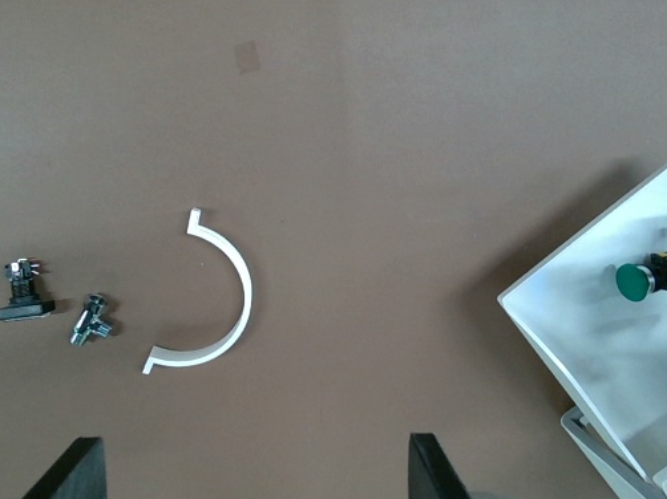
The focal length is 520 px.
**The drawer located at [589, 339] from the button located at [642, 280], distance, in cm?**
8.8 cm.

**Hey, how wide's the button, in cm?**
3.3 cm.

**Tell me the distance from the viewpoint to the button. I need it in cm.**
50.7 cm.

